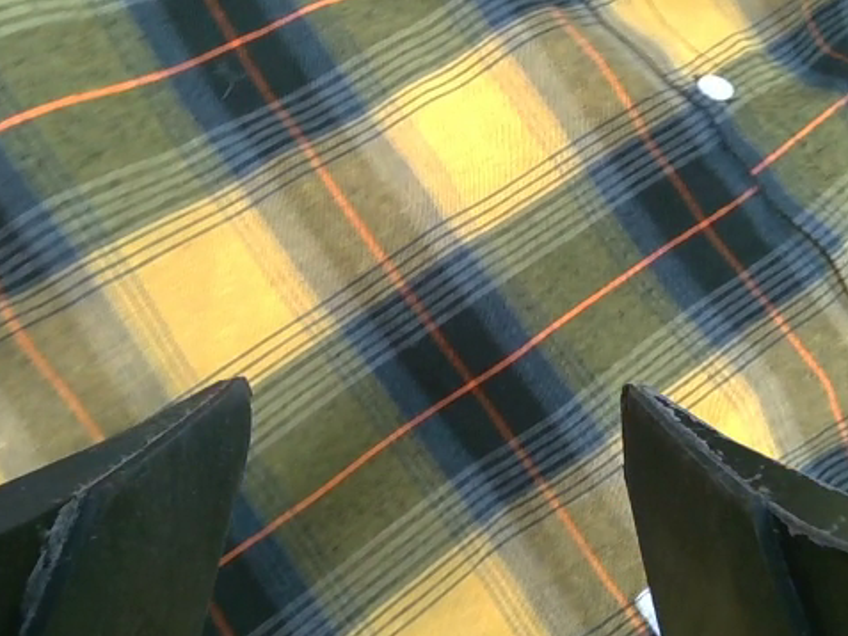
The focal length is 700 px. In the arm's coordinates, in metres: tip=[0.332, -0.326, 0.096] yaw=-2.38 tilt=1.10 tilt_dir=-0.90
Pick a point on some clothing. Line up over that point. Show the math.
Clothing: at (351, 130)
Spot straight below the gripper: (396, 421)
Error right in the image ≈ -0.019 m
Error up in the image ≈ 0.090 m
Image right, in the arm's axes = (cos(yaw), sin(yaw)) = (cos(-2.38), sin(-2.38)) = (-0.724, -0.690)
Image up, in the arm's axes = (-sin(yaw), cos(yaw)) = (0.690, -0.724)
Move = error right · image right + error up · image up = -0.019 · (-0.724, -0.690) + 0.090 · (0.690, -0.724) = (0.076, -0.052) m
New position = tip + move = (0.332, -0.326) + (0.076, -0.052) = (0.408, -0.378) m
Distance to move = √(0.076² + (-0.052)²) = 0.092 m
Lined up to begin with (within 0.02 m)? 0.092 ≥ 0.02, so no
